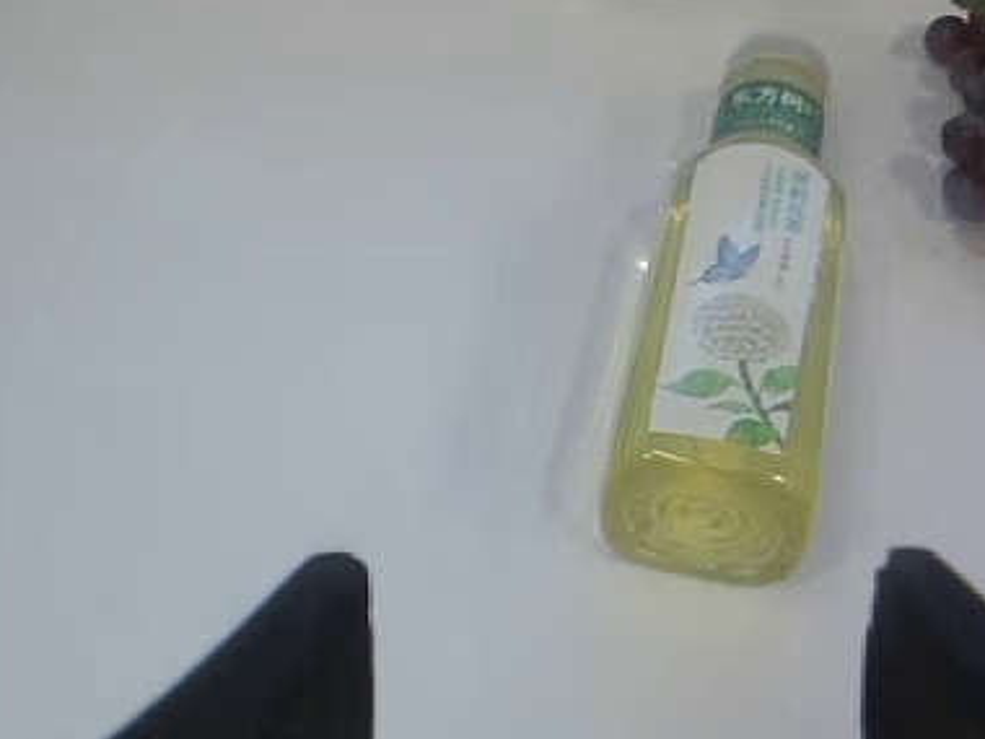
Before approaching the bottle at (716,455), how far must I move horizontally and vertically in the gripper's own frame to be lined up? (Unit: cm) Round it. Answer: right 3 centimetres, then down 9 centimetres
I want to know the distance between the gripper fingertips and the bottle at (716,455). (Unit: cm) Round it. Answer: about 22 centimetres
